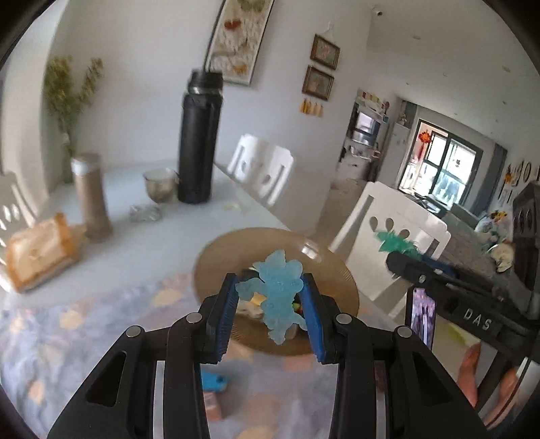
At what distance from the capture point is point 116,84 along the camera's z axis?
1.721ft

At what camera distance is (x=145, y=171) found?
0.744m

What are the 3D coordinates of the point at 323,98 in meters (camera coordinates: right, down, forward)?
(0.386, -0.871, 1.194)

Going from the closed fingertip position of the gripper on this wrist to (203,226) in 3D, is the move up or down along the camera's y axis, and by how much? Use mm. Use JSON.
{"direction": "up", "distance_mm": 32}

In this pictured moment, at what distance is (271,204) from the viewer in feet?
2.528

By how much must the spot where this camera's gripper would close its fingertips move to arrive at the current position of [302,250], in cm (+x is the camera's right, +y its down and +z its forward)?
(7.0, 1.3, 27.1)

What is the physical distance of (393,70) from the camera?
2.564 metres

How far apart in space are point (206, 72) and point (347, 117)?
4.562 feet

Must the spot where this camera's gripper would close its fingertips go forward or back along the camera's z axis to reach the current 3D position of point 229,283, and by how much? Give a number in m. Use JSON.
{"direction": "back", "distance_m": 0.030}

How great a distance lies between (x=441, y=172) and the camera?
12.606ft

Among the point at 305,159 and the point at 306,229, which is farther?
the point at 306,229

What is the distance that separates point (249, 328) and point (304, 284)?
225 millimetres

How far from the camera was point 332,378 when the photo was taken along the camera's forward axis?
0.236m

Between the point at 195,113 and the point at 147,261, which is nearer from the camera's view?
the point at 147,261

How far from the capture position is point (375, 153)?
436.9cm

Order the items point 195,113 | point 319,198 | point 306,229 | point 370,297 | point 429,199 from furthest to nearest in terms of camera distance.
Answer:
point 429,199, point 306,229, point 319,198, point 370,297, point 195,113

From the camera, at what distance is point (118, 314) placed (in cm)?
24.6

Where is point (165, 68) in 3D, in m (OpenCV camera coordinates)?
(-0.436, -0.668, 0.615)

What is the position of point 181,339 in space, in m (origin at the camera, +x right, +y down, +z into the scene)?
(-0.031, 0.040, 0.061)

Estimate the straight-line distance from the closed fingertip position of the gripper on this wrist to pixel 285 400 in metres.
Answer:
0.211

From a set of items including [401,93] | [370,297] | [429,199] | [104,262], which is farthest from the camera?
[429,199]

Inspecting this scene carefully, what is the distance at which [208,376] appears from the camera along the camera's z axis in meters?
0.207

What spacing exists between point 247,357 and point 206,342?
0.236 m

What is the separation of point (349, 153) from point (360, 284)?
3694 mm

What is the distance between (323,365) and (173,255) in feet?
1.141

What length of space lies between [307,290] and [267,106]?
1.163 meters
